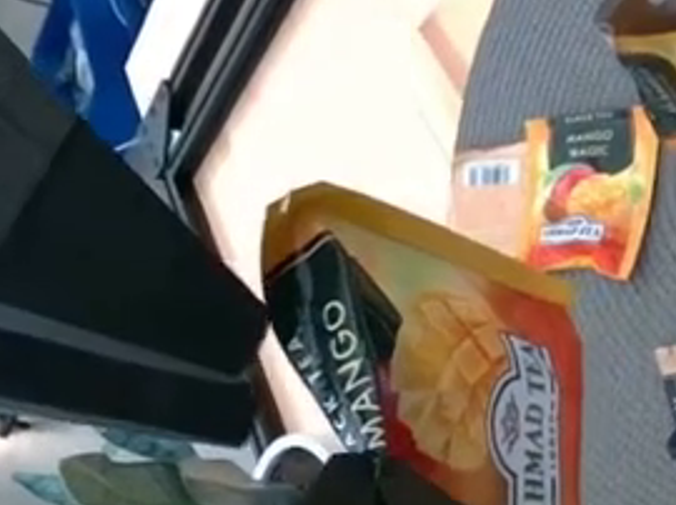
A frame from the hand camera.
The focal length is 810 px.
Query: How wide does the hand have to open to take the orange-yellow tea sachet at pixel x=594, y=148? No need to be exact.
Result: 2 inches.
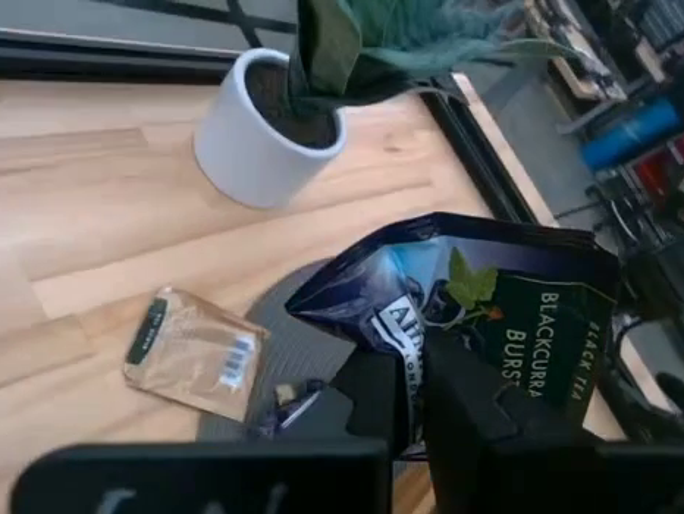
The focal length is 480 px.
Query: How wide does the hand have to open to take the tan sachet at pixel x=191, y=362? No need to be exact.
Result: 3 inches.
